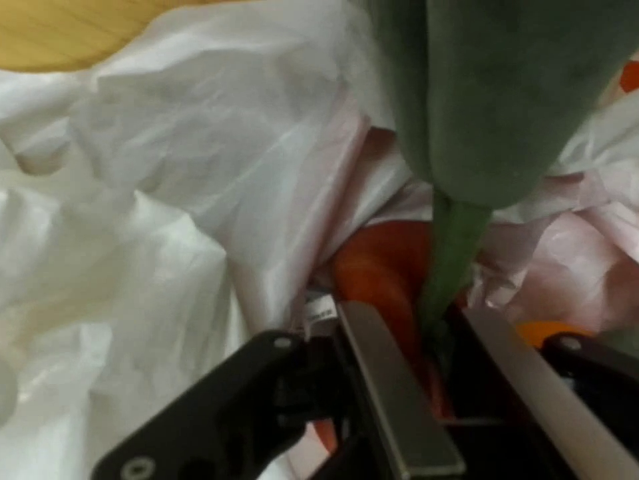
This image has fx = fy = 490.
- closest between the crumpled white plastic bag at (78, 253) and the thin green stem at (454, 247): The thin green stem
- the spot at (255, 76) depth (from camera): 0.143 meters
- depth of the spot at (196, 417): 0.090 meters
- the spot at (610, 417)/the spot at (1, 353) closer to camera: The spot at (610, 417)
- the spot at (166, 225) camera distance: 0.157 meters
